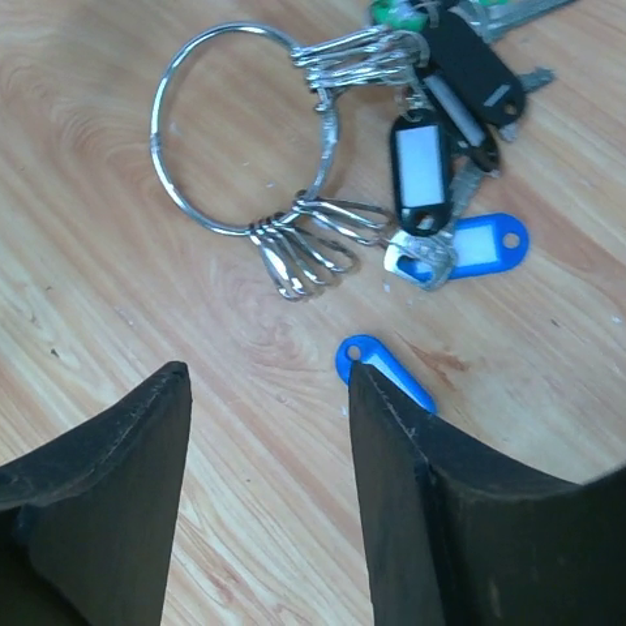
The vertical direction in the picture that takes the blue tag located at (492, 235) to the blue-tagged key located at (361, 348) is down.
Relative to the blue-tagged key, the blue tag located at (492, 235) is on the right in the image.
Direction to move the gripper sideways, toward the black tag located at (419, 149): right.
